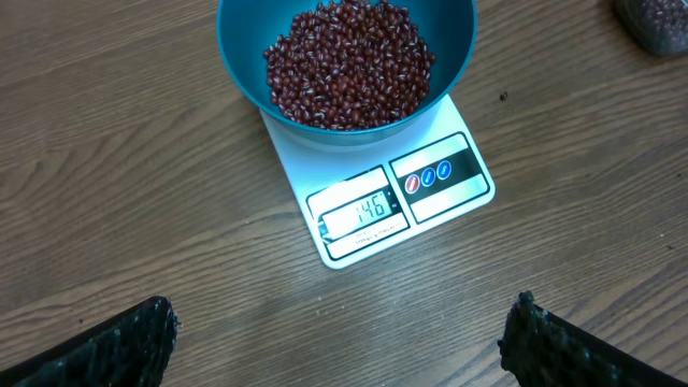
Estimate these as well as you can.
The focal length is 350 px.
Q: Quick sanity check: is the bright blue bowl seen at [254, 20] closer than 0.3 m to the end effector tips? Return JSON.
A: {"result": true}
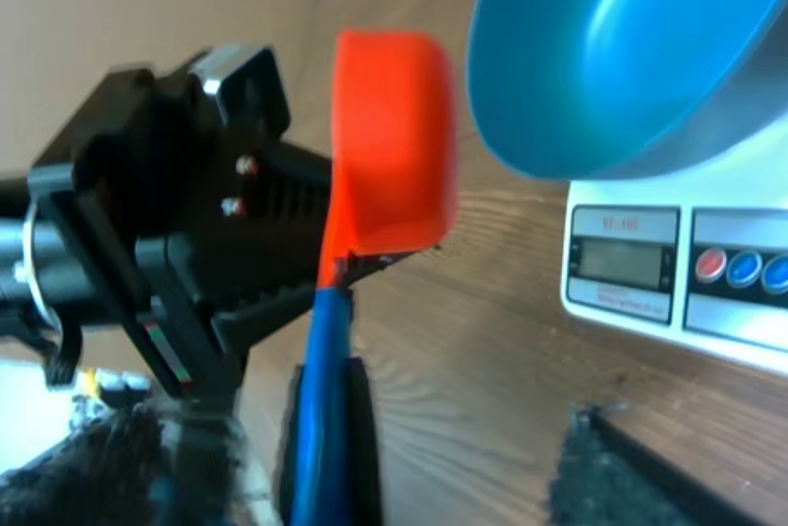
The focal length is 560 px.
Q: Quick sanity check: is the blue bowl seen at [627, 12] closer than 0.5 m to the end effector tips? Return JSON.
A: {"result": true}
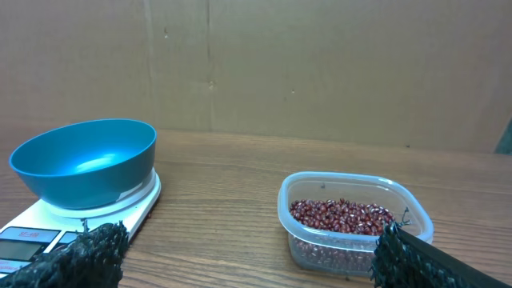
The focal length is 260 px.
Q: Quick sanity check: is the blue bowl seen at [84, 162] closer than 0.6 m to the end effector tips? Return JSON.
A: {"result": true}
